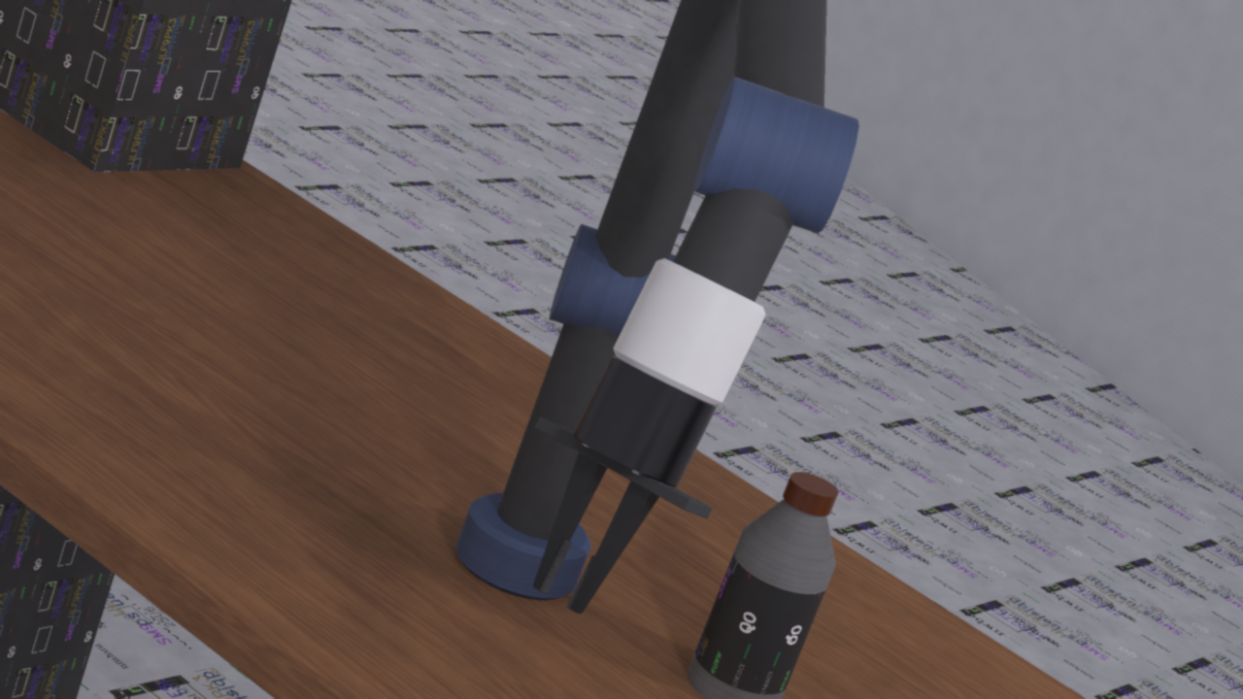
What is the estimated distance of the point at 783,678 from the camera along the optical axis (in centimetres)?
167.6

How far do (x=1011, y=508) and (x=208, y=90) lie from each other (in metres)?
2.483

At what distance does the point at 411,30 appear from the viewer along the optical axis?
5892 millimetres

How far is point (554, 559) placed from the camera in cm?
141.4

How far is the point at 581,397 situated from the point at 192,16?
62.4 cm

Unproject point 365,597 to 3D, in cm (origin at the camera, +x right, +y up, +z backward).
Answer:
(-14.9, -14.4, -164.9)

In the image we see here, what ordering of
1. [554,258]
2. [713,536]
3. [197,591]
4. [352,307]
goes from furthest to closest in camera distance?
1. [554,258]
2. [352,307]
3. [713,536]
4. [197,591]

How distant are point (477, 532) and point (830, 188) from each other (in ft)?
1.419

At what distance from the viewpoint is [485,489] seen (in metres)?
1.850

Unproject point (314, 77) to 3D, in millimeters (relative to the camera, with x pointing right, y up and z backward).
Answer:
(-579, 513, -5348)

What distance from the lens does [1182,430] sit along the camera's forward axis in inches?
200.66

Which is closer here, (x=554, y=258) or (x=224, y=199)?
(x=224, y=199)

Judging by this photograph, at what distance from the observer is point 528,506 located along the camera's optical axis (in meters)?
1.713

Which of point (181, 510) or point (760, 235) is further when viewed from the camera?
point (181, 510)

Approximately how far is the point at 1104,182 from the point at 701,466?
11.299 feet

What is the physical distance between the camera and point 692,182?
1.644 m

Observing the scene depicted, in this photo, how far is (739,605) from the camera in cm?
165.7
